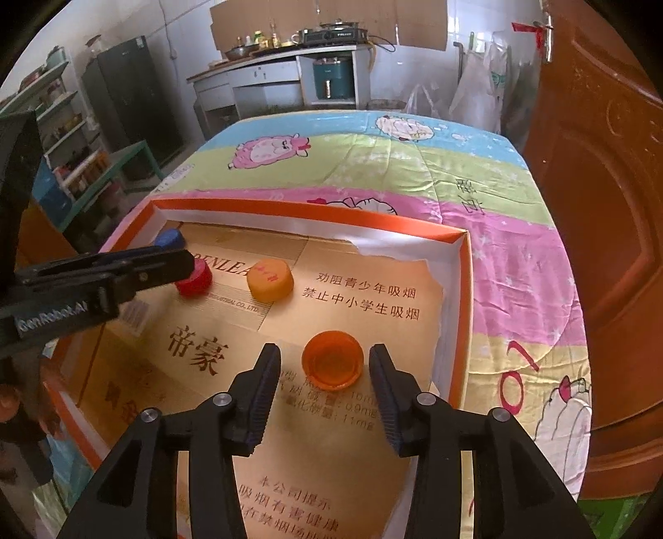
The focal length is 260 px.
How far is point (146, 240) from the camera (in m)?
0.225
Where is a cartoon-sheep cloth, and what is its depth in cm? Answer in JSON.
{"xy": [477, 183], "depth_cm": 22.7}
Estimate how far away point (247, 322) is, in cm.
15.4
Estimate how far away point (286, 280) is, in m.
0.159
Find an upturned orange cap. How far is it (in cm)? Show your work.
Position in the image: (332, 363)
Edges: (301, 361), (364, 361)
Apparent size = 364 − 301 = 63 px
True size ≈ 3.1 cm
Depth = focal length × true size / apparent size = 260 × 3.1 / 63 = 12.8 cm
